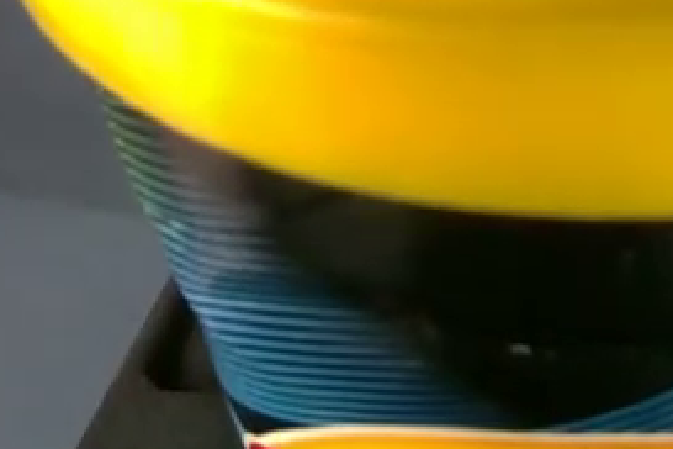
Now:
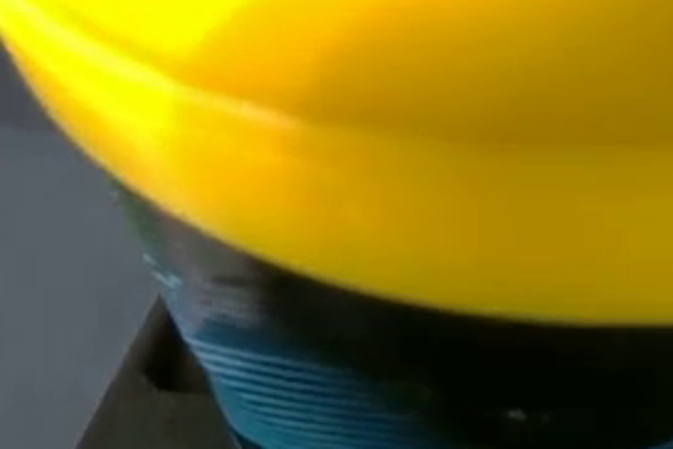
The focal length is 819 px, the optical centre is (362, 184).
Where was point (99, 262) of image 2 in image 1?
[39, 330]
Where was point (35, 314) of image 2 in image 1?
out of view
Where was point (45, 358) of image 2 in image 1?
out of view
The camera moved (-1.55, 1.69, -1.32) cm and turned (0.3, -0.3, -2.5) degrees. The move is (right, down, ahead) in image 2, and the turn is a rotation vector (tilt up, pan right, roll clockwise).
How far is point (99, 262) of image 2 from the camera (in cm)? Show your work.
In image 1: (39, 330)
Lens distortion: small
Without the rotation = (39, 330) rotated by (-0.3, 0.3, 2.5) degrees = (38, 320)
Shift in x = 38 - 99 = -61 px
Pixels from centre = 38 - 362 = -324 px
Depth = (focal length * move right - pixels from centre * move ahead) / shift = (819 * (-1.55) - (-324) * (-1.32)) / (-61) = (-1269.45 - 427.68) / (-61) = -1697.13 / (-61) = 27.8 cm
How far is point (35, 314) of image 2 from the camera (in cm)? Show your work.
In image 1: out of view, so can't triangulate
Estimated depth ~ 25.6 cm
